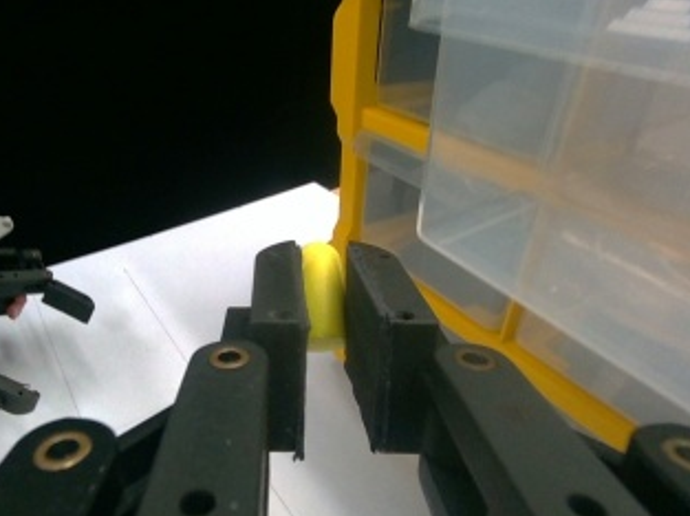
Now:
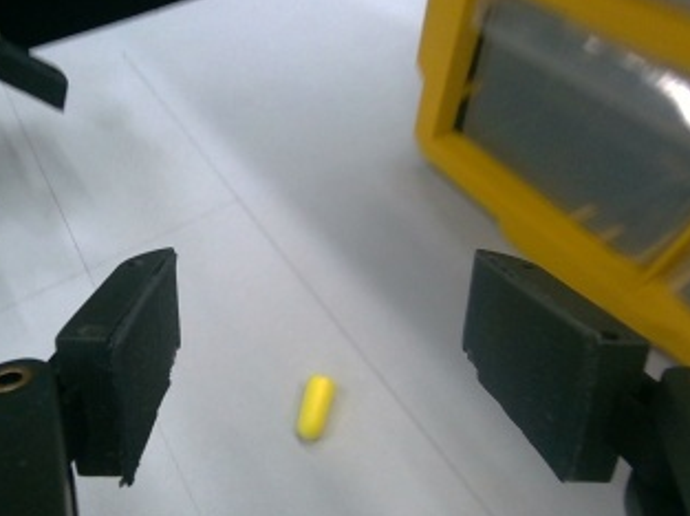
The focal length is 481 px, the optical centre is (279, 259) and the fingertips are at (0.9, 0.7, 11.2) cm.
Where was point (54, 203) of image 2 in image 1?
[69, 389]
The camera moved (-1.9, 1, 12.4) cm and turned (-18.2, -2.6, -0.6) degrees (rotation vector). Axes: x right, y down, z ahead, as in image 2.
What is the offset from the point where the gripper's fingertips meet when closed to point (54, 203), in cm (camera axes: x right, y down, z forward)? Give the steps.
Match in image 1: (69, 389)
Lens distortion: small
Without the rotation = (69, 389) rotated by (18.2, 2.6, 0.6) degrees = (100, 230)
Shift in x = 100 - 54 = 46 px
Pixels from centre = 100 - 279 = -179 px
Depth = (focal length * move right - pixels from centre * move ahead) / shift = (481 * (-1.9) - (-179) * 12.4) / 46 = (-913.9 - (-2219.6)) / 46 = 1305.7 / 46 = 28.4 cm
Right of the camera = (x - centre x) * depth / focal length = (54 - 279) * 28.4 / 481 = -13.3 cm
Down from the camera = (y - centre y) * depth / focal length = (203 - 259) * 28.4 / 481 = -3.3 cm
Offset = (right, down, depth) - fingertips = (-13.3, -3.3, 28.4) - (0.9, 0.7, 11.2) = (-14.2, -4.0, 17.2) cm
Between the fingers? no
